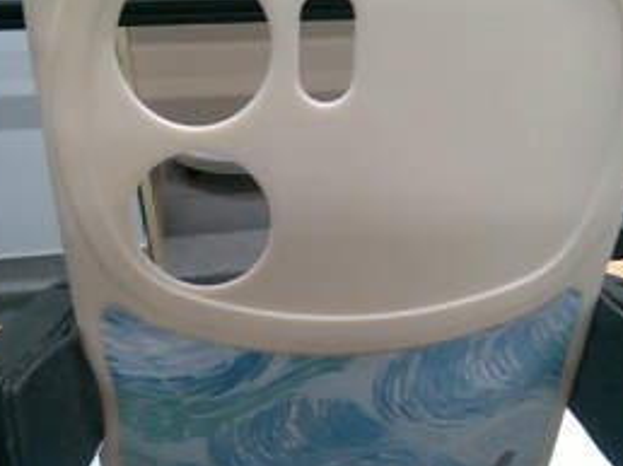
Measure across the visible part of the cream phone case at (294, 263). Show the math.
Real span ≈ 7.2 cm
Edge pixels: (68, 263), (607, 263)
Span in the image = 607 − 68 = 539 px
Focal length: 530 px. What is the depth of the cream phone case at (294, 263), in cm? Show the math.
Distance = focal length × real span / span in the image = 530 × 7.2 / 539 = 7.1 cm
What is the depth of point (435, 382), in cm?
7.4
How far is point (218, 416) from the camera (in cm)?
7.3
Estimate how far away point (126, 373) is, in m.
0.072
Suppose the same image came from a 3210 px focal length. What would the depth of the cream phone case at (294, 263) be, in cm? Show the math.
Distance = focal length × real span / span in the image = 3210 × 7.2 / 539 = 42.9 cm
